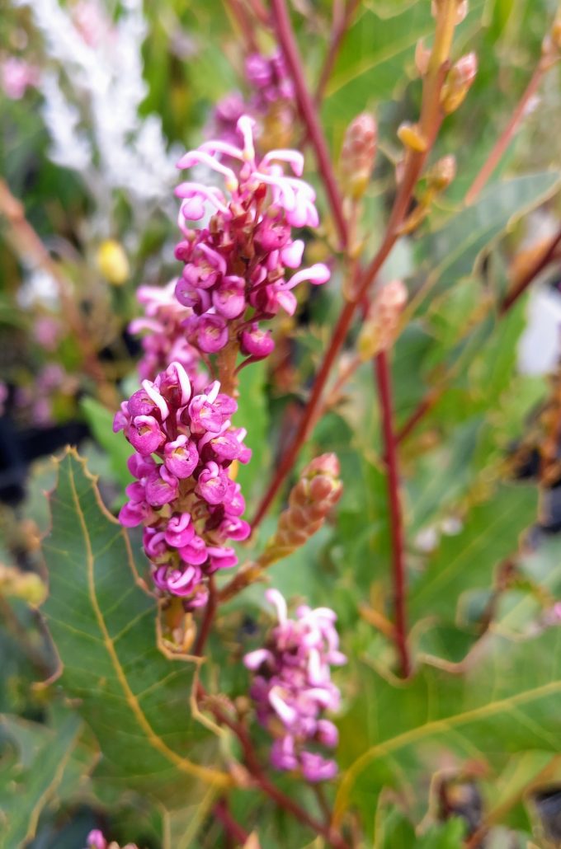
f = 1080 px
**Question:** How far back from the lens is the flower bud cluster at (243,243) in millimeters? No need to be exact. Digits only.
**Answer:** 182

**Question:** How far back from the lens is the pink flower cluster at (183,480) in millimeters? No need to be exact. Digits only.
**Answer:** 177

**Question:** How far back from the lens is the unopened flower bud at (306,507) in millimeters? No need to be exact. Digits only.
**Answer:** 205

